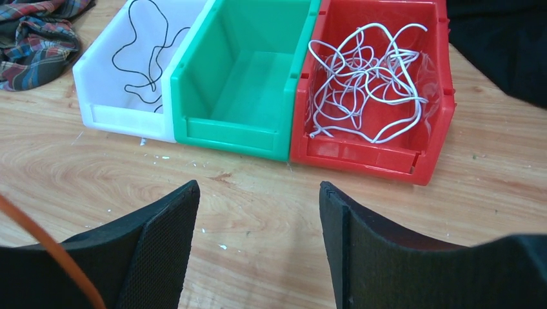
(1) Suppose a camera move to centre the white plastic bin seen at x=115, y=111 is too small. Which side of centre will the white plastic bin seen at x=115, y=111 still be on, right or left?
(a) right
(b) left
Solution: b
(2) Which way should the white plastic bin seen at x=115, y=111 slide to reach the farther side edge of the photo, left or right?
(a) right
(b) left
Solution: a
(3) Which vertical line of a 3x3 composition grid lies farther from the black garment seen at x=498, y=27: left or right?
(a) right
(b) left
Solution: b
